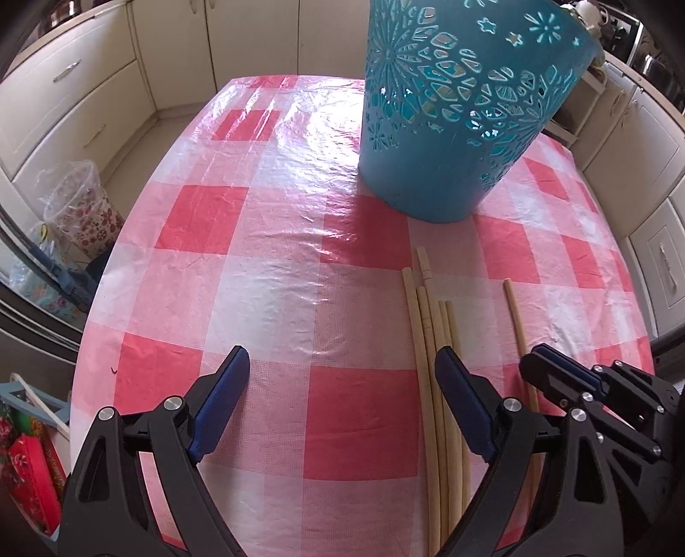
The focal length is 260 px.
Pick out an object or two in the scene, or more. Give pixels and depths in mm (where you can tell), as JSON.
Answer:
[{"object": "table", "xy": [266, 274], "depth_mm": 141}, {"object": "teal cut-out basket", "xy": [454, 107], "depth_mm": 91}, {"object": "bagged bin", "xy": [81, 206]}]

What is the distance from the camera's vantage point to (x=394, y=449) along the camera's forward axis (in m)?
0.105

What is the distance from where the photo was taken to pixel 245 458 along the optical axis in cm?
9.6

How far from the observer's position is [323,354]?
12.5cm

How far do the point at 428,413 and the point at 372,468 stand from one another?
3.9 centimetres

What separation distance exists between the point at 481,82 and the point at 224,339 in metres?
0.168

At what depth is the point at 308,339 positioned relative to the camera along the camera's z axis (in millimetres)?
128

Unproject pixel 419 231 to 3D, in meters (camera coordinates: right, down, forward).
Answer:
(0.052, -0.031, 0.167)

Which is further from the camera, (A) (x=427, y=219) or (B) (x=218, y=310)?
(A) (x=427, y=219)

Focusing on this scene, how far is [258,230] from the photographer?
154 millimetres

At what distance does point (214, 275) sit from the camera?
0.137 meters

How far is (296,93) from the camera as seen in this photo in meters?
0.239

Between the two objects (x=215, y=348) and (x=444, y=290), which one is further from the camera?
(x=444, y=290)

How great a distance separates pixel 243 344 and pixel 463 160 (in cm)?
14.6

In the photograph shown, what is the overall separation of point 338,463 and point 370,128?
7.22 inches

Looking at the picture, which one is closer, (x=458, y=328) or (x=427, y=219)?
(x=458, y=328)

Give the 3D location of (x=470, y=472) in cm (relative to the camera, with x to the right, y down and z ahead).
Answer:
(6.9, 10.2, 9.8)

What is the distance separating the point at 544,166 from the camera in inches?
9.29
